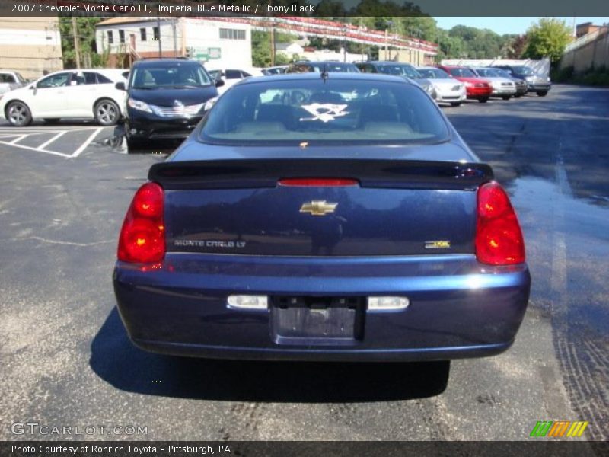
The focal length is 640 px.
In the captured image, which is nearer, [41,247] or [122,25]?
[41,247]

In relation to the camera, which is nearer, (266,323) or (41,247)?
(266,323)

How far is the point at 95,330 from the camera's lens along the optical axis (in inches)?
161

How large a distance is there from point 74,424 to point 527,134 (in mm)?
13231

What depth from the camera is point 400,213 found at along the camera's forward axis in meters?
2.79

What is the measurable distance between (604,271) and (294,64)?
17.9 m

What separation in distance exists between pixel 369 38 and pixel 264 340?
74786 millimetres

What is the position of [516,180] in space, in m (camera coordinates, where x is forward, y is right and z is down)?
(8.94, 2.97, -0.68)

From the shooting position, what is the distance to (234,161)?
2898 millimetres

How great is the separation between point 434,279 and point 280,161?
86 cm

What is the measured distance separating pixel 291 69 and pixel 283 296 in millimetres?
19170

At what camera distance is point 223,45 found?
61.0 meters

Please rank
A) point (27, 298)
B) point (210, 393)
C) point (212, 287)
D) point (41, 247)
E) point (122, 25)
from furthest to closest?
point (122, 25) → point (41, 247) → point (27, 298) → point (210, 393) → point (212, 287)

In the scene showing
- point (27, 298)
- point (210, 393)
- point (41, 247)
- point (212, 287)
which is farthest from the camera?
point (41, 247)

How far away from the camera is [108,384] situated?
11.2ft

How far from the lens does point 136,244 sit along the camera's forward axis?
2.96 meters

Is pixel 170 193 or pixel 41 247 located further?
pixel 41 247

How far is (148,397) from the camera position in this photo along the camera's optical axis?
10.7 ft

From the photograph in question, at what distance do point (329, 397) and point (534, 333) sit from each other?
1.51 metres

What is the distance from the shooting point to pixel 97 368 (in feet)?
11.8

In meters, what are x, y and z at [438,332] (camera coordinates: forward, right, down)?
(2.82, 0.59, 0.46)

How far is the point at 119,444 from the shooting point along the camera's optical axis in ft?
9.41

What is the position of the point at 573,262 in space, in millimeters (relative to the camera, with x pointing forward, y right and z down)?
(5320, 2246, 283)
